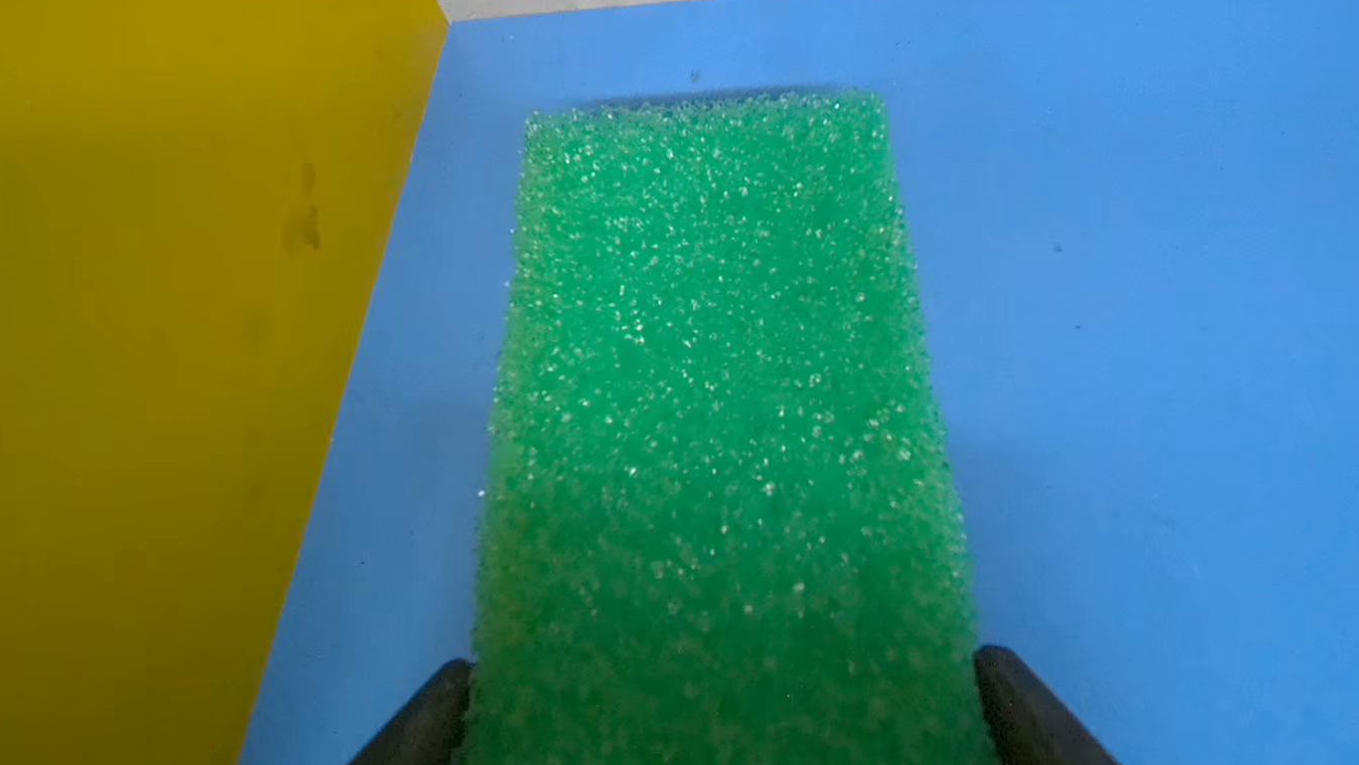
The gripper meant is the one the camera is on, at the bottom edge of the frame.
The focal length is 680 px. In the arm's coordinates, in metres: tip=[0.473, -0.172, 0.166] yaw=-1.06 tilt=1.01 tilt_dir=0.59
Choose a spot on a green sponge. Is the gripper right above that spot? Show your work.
Green sponge: pixel (728, 753)
Where the gripper would land: (718, 709)
Gap right in the picture ≈ 0.003 m
Gap up in the picture ≈ -0.005 m
Picture right, in the arm's axes = (cos(yaw), sin(yaw)) = (cos(-1.06), sin(-1.06)) = (0.489, -0.872)
Picture up, in the arm's axes = (-sin(yaw), cos(yaw)) = (0.872, 0.489)
Move = gap right * picture right + gap up * picture up = 0.003 * (0.489, -0.872) + (-0.005) * (0.872, 0.489) = (-0.003, -0.005) m
Target = tip + move = (0.473, -0.172) + (-0.003, -0.005) = (0.470, -0.177) m
Distance to move = sqrt((-0.003)^2 + (-0.005)^2) = 0.006 m
Lined up (within 0.02 m)? 0.006 < 0.02, so yes
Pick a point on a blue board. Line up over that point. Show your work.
Blue board: pixel (1299, 199)
Where the gripper would land: (718, 709)
Gap right in the picture ≈ 0.112 m
Gap up in the picture ≈ 0.078 m
Picture right, in the arm's axes = (cos(yaw), sin(yaw)) = (cos(-1.06), sin(-1.06)) = (0.489, -0.872)
Picture up, in the arm's axes = (-sin(yaw), cos(yaw)) = (0.872, 0.489)
Move = gap right * picture right + gap up * picture up = 0.112 * (0.489, -0.872) + 0.078 * (0.872, 0.489) = (0.123, -0.060) m
Target = tip + move = (0.473, -0.172) + (0.123, -0.060) = (0.596, -0.232) m
Distance to move = sqrt(0.123^2 + (-0.060)^2) = 0.137 m
Lined up before the move (within 0.02 m)? 0.137 >= 0.02, so no
